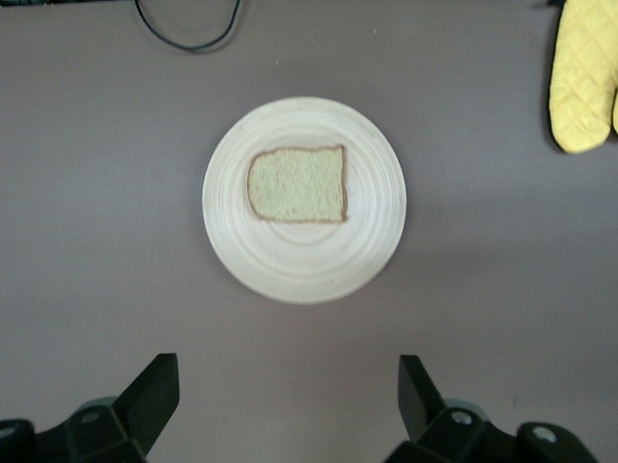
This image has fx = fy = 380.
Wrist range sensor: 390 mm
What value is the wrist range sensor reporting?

The wrist range sensor reports 390 mm.

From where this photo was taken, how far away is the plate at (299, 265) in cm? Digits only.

59.0

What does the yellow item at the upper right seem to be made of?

Quilted fabric

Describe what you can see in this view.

A slice of bread sits on a round, pale plate in the middle of a plain grey surface. Part of a yellow quilted mitt is at the upper right, and a dark cable loops in at the top left. Two black gripper fingers reach in from the bottom corners.

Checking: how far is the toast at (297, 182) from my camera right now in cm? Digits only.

55.8

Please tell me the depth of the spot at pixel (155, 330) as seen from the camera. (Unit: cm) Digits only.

60.6

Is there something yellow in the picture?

Yes, there is.

